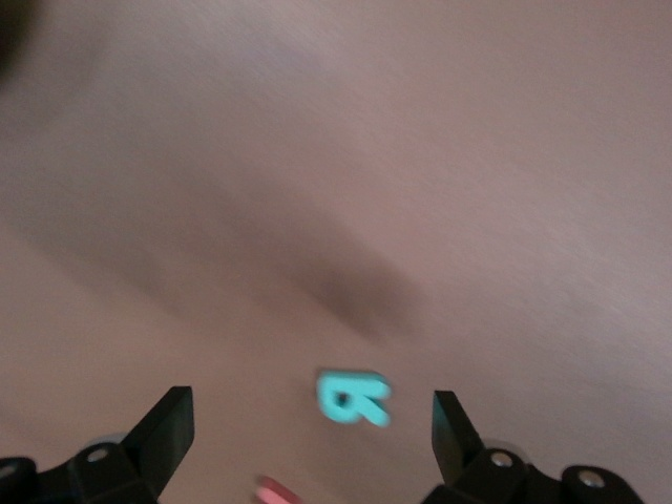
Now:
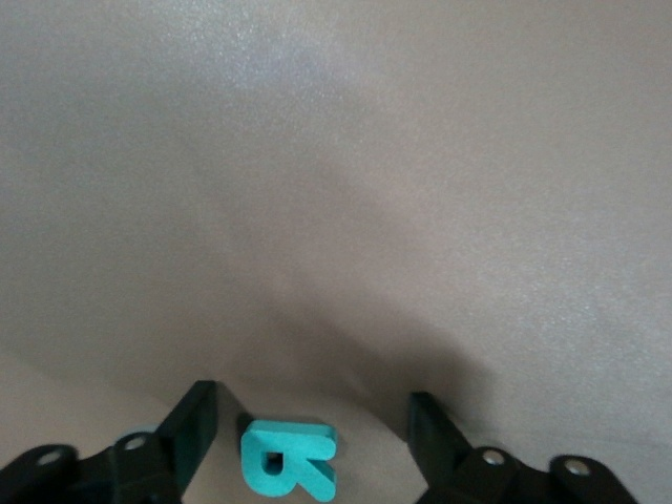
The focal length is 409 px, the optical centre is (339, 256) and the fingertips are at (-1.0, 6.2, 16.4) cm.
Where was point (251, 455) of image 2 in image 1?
[325, 393]
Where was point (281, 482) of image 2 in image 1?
[348, 412]
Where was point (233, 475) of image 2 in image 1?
[311, 408]
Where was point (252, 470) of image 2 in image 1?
[326, 404]
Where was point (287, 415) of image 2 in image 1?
[349, 367]
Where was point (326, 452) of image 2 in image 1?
[380, 393]
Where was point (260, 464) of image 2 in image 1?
[332, 400]
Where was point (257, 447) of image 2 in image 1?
[329, 389]
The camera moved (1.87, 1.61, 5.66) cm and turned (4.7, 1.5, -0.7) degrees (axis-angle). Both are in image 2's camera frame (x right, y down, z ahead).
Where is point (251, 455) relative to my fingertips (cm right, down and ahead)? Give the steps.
Same point in image 1: (325, 393)
Lens distortion: small
Without the rotation = (325, 393) rotated by (-4.7, -1.5, 0.7) degrees = (312, 431)
Parallax in x = 312 - 251 = 61 px
Pixels from centre = 312 - 339 = -27 px
Depth = (focal length × move right - pixels from centre × move ahead) / parallax = (409 × 1.87 - (-27) × 5.66) / 61 = (764.83 - (-152.82)) / 61 = 917.65 / 61 = 15.0 cm
Right of the camera = (x - centre x) × depth / focal length = (251 - 339) × 15.0 / 409 = -3.2 cm
Down from the camera = (y - centre y) × depth / focal length = (455 - 256) × 15.0 / 409 = 7.3 cm
From the fingertips = (right, down, depth) - fingertips = (-3.2, 7.3, 15.0) - (-1.0, 6.2, 16.4) = (-2.2, 1.1, -1.4) cm
Would closing now pinch that exact spot? maybe
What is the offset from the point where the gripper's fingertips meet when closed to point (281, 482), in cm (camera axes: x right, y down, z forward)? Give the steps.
Same point in image 1: (348, 412)
Lens distortion: small
Without the rotation = (348, 412) rotated by (-4.7, -1.5, 0.7) degrees = (335, 452)
Parallax in x = 335 - 281 = 54 px
Pixels from centre = 335 - 339 = -4 px
Depth = (focal length × move right - pixels from centre × move ahead) / parallax = (409 × 1.87 - (-4) × 5.66) / 54 = (764.83 - (-22.64)) / 54 = 787.47 / 54 = 14.6 cm
Right of the camera = (x - centre x) × depth / focal length = (281 - 339) × 14.6 / 409 = -2.1 cm
Down from the camera = (y - centre y) × depth / focal length = (482 - 256) × 14.6 / 409 = 8.1 cm
From the fingertips = (right, down, depth) - fingertips = (-2.1, 8.1, 14.6) - (-1.0, 6.2, 16.4) = (-1.1, 1.9, -1.8) cm
Would closing now pinch that exact spot? maybe
